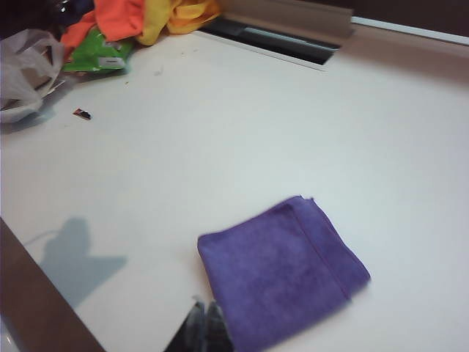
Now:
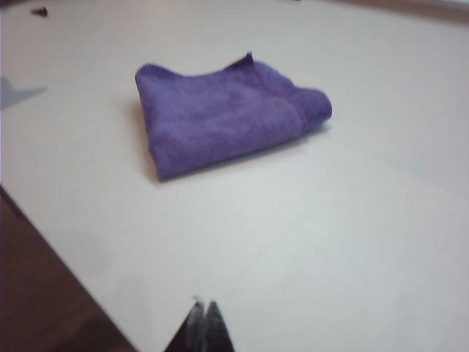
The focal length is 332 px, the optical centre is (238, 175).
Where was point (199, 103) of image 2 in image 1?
[253, 264]
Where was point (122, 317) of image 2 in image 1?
out of view
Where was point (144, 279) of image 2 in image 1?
out of view
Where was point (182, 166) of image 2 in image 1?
out of view
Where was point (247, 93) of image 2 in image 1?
[292, 245]
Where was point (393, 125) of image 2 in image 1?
[427, 276]
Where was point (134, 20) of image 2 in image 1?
[170, 121]
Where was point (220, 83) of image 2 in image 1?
[267, 232]
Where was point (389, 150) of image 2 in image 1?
[424, 314]
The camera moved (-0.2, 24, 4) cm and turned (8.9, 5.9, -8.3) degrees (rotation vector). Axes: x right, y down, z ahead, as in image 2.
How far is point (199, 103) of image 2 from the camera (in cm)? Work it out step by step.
Same point in image 1: (253, 264)
Lens distortion: small
With the camera's turn undone = (253, 264) rotated by (-8.9, -5.9, 8.3) degrees = (201, 321)
Disparity in y = 321 - 103 = 218 px
Pixels from centre = 321 - 175 = 146 px
Depth = (focal length * move down - pixels from centre * move ahead) / disparity = (332 * 24 - 146 * 4) / 218 = (7968 - 584) / 218 = 7384 / 218 = 33.9 cm
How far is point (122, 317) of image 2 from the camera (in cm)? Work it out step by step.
Same point in image 1: out of view, so can't triangulate
Depth by eye ~ 18.8 cm
